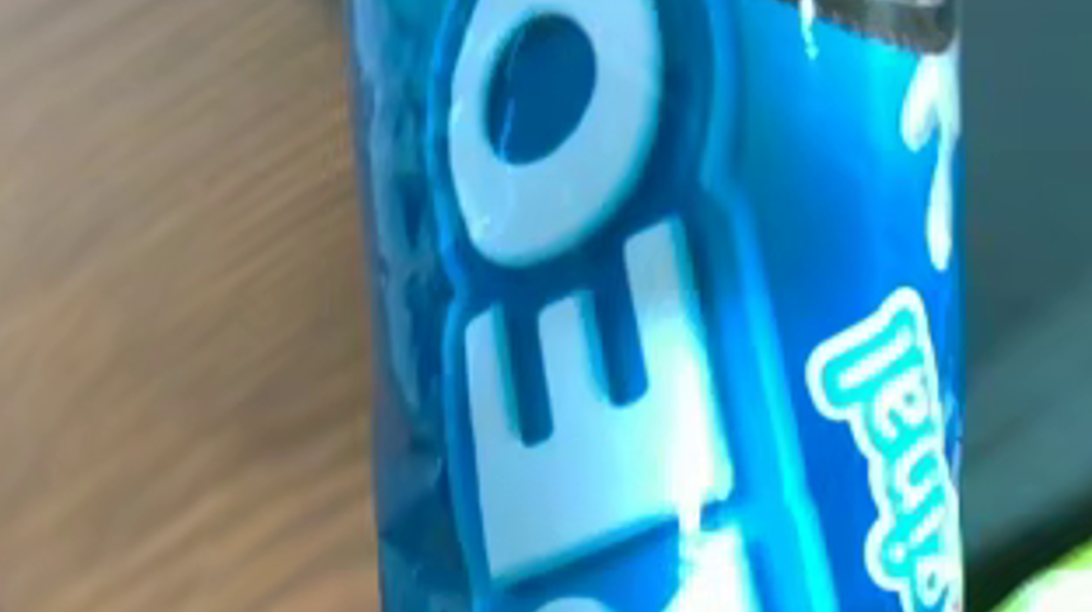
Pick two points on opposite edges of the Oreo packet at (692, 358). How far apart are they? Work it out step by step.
Physical size ≈ 3.4 cm
Opposite edges: (380, 364), (958, 353)
Size in pixels = sqrt((958 - 380)^2 + (364 - 353)^2) = 578 px
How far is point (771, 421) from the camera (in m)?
0.062
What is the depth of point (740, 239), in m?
0.061
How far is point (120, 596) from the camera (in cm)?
27.3
